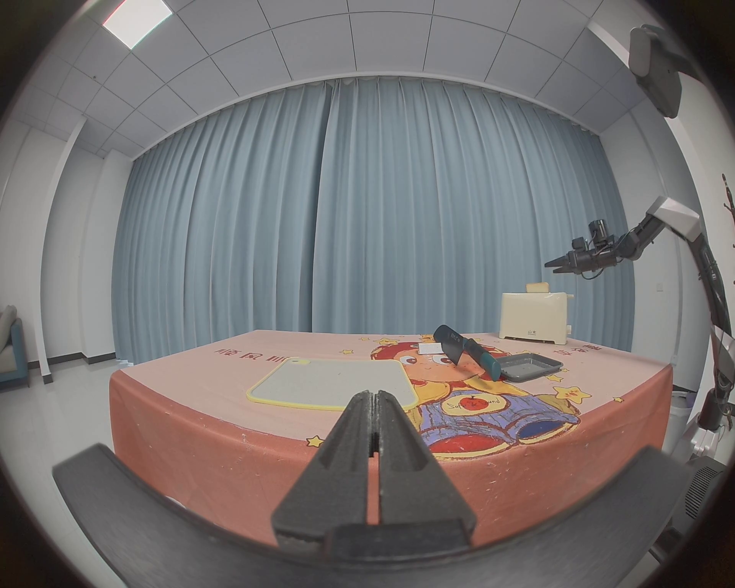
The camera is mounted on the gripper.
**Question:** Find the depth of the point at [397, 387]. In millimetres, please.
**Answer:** 298 mm.

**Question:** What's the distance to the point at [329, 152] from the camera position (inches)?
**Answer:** 48.2 in.

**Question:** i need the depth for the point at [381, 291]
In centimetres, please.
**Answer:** 119.3 cm.

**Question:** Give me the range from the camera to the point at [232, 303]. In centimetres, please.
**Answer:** 128.3 cm.

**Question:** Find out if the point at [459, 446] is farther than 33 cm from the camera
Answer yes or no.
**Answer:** No.

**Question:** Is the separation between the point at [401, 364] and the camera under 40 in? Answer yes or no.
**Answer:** Yes.

